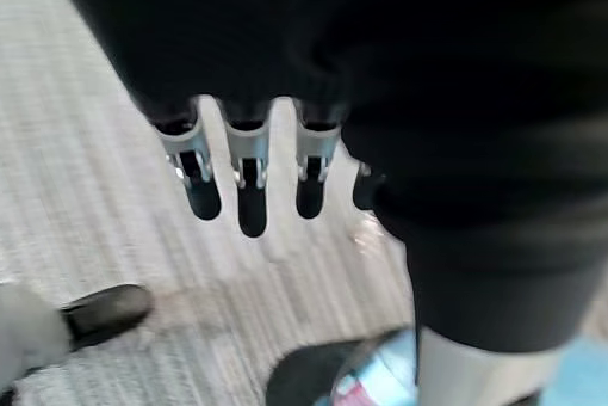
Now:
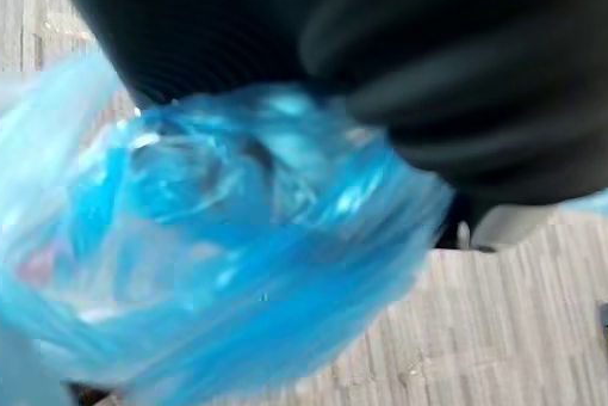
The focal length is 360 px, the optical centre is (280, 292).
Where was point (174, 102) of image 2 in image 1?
moved
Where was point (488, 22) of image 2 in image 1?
on the gripper
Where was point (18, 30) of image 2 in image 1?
out of view
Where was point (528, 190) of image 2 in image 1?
on the gripper
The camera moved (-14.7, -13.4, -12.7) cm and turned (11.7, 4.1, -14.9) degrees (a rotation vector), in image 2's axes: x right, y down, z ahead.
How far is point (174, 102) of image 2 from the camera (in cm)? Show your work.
Match in image 1: it moved, so can't triangulate
Depth by eye ≈ 6.3 cm
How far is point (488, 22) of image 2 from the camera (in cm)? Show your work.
Match in image 1: it moves with the camera, so can't triangulate
Depth by eye ≈ 4.5 cm
